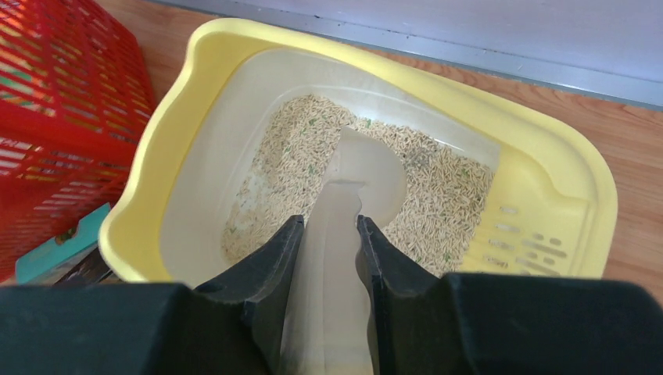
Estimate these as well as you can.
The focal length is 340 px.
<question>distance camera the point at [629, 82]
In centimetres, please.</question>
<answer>31 centimetres</answer>
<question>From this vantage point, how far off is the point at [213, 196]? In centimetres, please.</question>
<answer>40 centimetres</answer>
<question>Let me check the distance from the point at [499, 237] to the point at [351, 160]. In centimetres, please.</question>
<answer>13 centimetres</answer>
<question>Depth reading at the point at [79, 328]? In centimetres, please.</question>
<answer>3 centimetres</answer>
